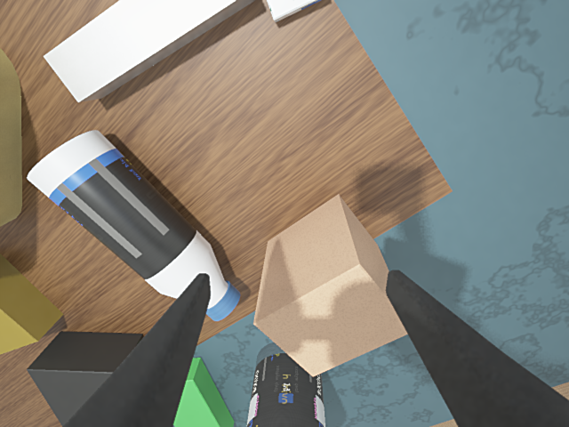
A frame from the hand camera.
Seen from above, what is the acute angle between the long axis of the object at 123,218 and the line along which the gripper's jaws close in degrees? around 53 degrees
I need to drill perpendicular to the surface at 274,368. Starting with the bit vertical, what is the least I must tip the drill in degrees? around 90 degrees
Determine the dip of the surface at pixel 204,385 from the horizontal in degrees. around 90 degrees
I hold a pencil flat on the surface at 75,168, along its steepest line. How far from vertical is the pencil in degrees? around 54 degrees
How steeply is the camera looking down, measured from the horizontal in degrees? around 63 degrees
